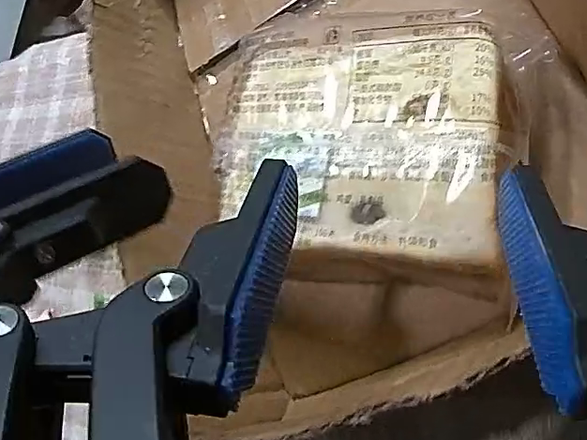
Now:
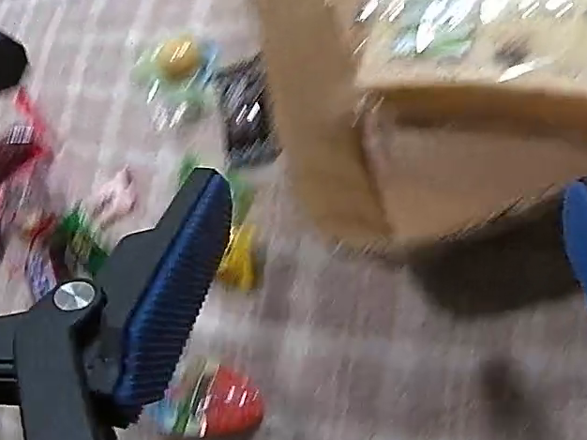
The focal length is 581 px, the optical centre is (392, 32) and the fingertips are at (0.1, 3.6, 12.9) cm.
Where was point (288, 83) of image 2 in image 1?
[145, 252]
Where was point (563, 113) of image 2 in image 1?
[432, 272]
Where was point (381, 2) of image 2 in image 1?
[230, 152]
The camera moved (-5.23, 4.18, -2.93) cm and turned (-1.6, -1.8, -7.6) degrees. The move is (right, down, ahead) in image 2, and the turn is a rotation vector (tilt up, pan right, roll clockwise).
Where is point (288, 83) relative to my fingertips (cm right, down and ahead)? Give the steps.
Same point in image 1: (145, 252)
Lens distortion: too large to triangulate
Depth ~ 21.7 cm
Right of the camera = (x - centre x) * depth / focal length = (288 - 392) * 21.7 / 581 = -3.9 cm
Down from the camera = (y - centre y) * depth / focal length = (83 - 32) * 21.7 / 581 = 1.9 cm
Offset = (right, down, depth) - fingertips = (-3.9, 1.9, 21.7) - (0.1, 3.6, 12.9) = (-4.0, -1.7, 8.8) cm
Would the fingertips close on that exact spot? no
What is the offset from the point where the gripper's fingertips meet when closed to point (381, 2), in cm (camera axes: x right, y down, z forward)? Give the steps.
Same point in image 1: (230, 152)
Lens distortion: small
With the camera's turn undone = (230, 152) rotated by (1.6, 1.8, 7.6) degrees = (237, 113)
Disparity in x = 237 - 381 = -144 px
Pixels from centre = 237 - 392 = -155 px
Depth = (focal length * move right - pixels from centre * move ahead) / disparity = (581 * (-5.23) - (-155) * (-2.93)) / (-144) = (-3038.63 - 454.15) / (-144) = -3492.78 / (-144) = 24.3 cm
Right of the camera = (x - centre x) * depth / focal length = (381 - 392) * 24.3 / 581 = -0.5 cm
Down from the camera = (y - centre y) * depth / focal length = (2 - 32) * 24.3 / 581 = -1.3 cm
Offset = (right, down, depth) - fingertips = (-0.5, -1.3, 24.3) - (0.1, 3.6, 12.9) = (-0.6, -4.9, 11.4) cm
Would the fingertips close on that exact spot? no
